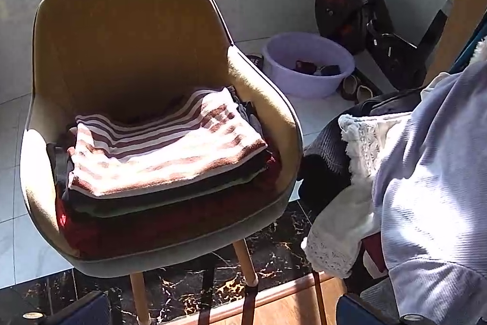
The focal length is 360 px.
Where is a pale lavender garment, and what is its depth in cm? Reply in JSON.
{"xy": [485, 183], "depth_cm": 42.7}
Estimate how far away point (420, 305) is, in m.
0.46
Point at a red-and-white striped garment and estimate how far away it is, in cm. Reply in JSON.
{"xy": [202, 139], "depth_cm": 71.0}
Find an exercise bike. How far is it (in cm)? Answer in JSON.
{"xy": [352, 11], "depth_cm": 152.6}
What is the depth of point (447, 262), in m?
0.44
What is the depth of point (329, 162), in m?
0.67
